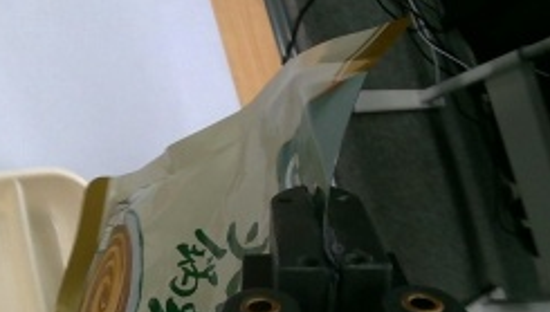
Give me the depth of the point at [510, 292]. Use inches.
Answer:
72.0 in
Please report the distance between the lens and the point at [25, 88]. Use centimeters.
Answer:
29.4 cm
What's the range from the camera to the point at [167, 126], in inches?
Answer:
13.7 in
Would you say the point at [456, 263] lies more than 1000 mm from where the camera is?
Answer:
Yes
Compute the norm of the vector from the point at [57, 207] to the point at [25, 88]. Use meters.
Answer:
0.079 m
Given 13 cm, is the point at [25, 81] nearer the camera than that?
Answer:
No
